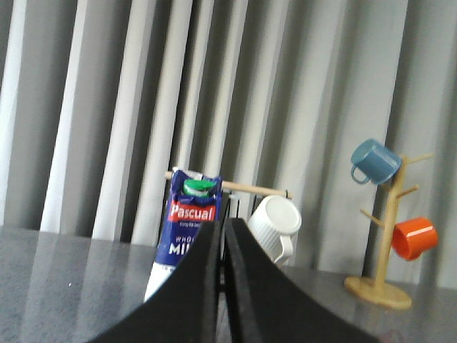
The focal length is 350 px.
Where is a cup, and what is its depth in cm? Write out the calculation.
Pixel: (372, 157)
Opposite edges: (353, 152), (390, 178)
Size in pixels = √((390 − 353)² + (178 − 152)²) = 45 px
True size ≈ 9.3 cm
Depth = focal length × true size / size in pixels = 350 × 9.3 / 45 = 72.3 cm
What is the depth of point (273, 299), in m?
0.07
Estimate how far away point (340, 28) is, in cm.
80.9
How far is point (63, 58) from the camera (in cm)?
79.0
